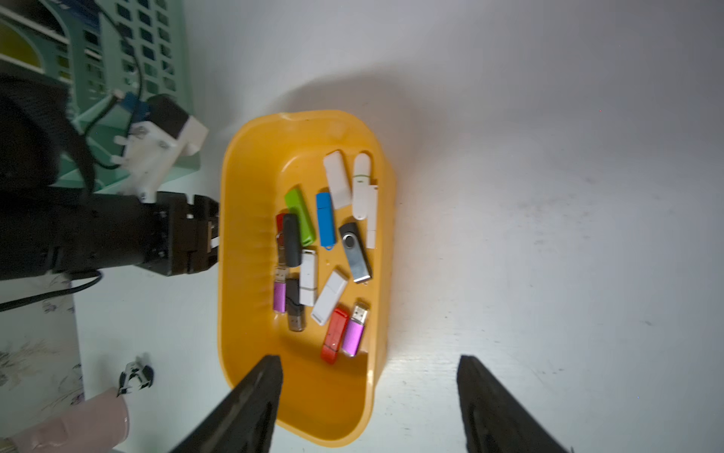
distance from camera to the point at <165, 290> (centimetres)	37.2
the point at <576, 120> observed depth (centimetres)	17.8
Euclidean the point at <229, 158>–the point at <136, 182> (centimetres)	7.9
estimated 3D distance, the point at <576, 120> to the point at <336, 339> (centimetres)	25.8
point-to-point distance the point at <169, 308>–the point at <643, 175> (centimetres)	52.9
the point at <336, 339>-the point at <643, 175> closer to camera	point at <643, 175>
estimated depth of the point at <229, 158> (centimetres)	23.4
